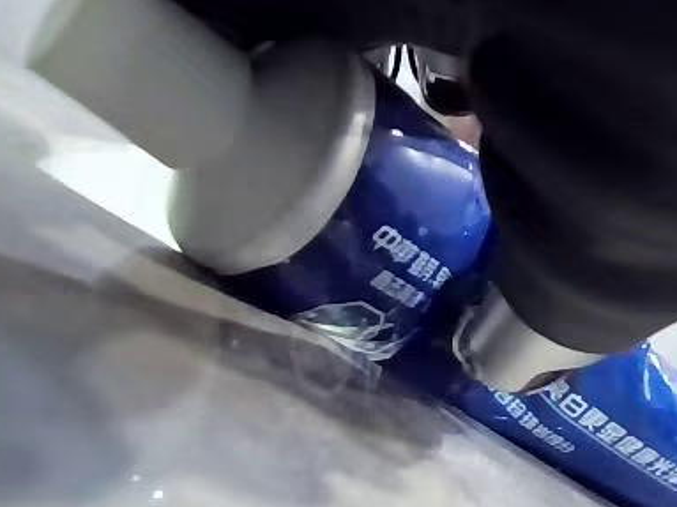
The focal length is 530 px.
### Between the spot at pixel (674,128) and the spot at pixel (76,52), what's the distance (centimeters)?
About 7.7 centimeters apart.

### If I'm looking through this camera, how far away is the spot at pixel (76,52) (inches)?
Close to 3.2 inches.

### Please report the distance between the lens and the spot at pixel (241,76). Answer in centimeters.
8.2 centimeters or so.

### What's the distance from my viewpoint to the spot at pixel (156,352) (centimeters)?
Depth: 5.0 centimeters.

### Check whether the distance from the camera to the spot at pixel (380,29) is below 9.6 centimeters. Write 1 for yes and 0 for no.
1

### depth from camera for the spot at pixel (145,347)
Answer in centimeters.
The depth is 5.5 centimeters.

